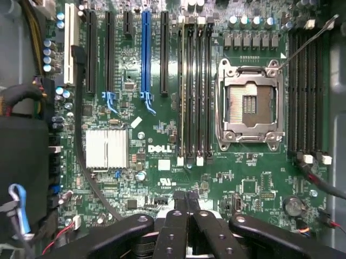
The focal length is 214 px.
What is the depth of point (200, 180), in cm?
24.1
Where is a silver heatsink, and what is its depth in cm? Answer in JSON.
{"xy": [107, 148], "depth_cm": 23.3}
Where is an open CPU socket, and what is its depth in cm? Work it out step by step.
Pixel: (249, 102)
Edge pixels: (249, 66), (249, 142)
Size in the image = 142 − 66 = 76 px
True size ≈ 8.4 cm
Depth = focal length × true size ÷ size in the image = 214 × 8.4 ÷ 76 = 23.7 cm
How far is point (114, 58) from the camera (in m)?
0.24
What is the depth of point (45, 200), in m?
0.21
